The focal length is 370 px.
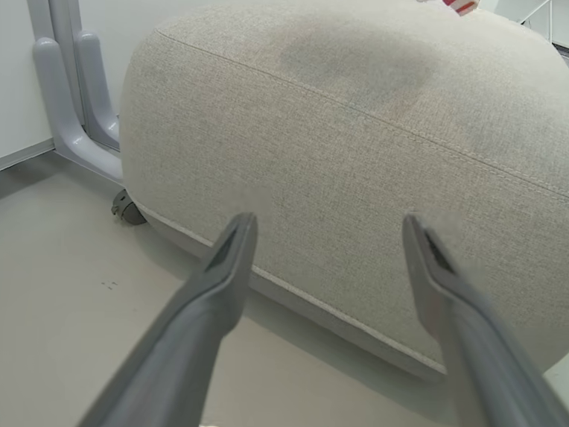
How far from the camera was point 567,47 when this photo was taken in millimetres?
2649

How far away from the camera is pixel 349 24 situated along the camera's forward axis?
0.40m

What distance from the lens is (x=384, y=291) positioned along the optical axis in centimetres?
34.2

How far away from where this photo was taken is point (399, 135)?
296mm

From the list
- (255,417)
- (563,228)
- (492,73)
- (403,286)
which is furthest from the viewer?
(255,417)

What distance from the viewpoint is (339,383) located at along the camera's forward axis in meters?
0.46

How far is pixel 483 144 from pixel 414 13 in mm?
341

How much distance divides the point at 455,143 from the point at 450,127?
1.6cm

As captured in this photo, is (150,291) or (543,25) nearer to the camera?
(150,291)

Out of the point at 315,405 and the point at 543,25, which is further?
the point at 543,25

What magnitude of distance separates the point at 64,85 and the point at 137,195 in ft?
0.84

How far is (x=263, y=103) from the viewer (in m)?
0.33

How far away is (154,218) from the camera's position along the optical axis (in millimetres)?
477

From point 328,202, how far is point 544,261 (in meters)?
0.18

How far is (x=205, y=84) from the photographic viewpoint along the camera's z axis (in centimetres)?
35.5

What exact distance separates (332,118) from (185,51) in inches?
6.77

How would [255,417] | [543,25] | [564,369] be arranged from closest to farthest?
[255,417] < [564,369] < [543,25]

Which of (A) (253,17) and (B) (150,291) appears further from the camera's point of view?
(B) (150,291)

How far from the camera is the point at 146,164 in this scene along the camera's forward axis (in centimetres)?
43.4

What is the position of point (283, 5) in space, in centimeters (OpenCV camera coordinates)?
(-0.1, -25.1, 43.2)

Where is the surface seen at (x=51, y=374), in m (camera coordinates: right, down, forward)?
(-0.256, 0.177, 0.416)

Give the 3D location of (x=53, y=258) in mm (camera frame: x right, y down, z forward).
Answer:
(-322, 62, 532)

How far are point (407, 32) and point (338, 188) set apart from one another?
24.0cm
